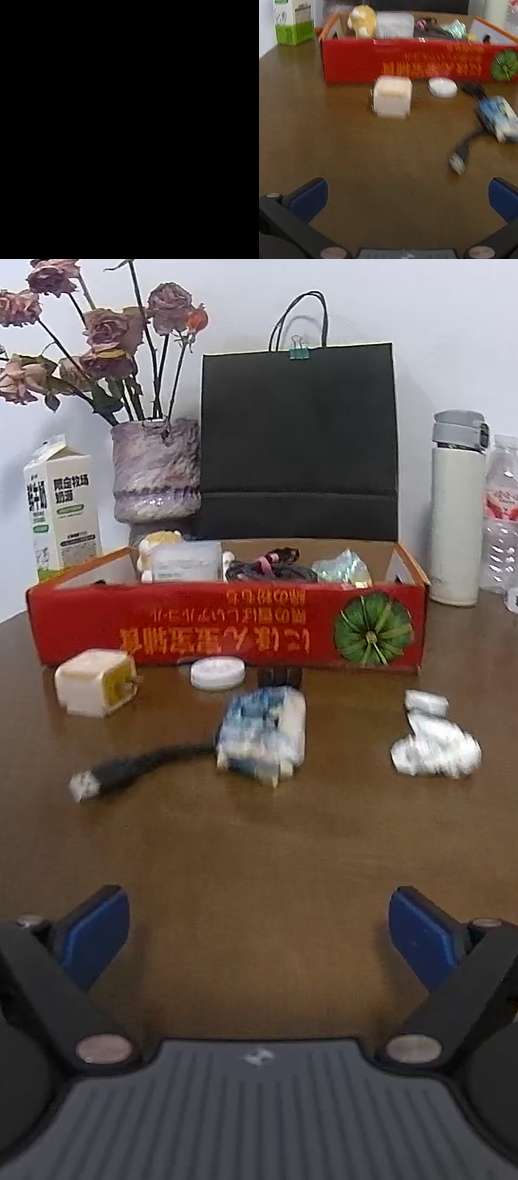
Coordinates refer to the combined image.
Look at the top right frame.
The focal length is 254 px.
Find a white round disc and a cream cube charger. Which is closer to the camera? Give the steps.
White round disc: at (443, 87), depth ≈ 35.3 cm
Cream cube charger: at (393, 97), depth ≈ 28.7 cm
Depths: 28.7 < 35.3
Closer to the camera: cream cube charger
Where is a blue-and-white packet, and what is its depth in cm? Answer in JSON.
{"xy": [502, 118], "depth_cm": 27.7}
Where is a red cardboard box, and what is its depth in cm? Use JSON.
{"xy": [424, 60], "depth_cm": 35.8}
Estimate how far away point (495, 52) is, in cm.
36.5
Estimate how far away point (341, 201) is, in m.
0.192
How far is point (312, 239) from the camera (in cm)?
6.4
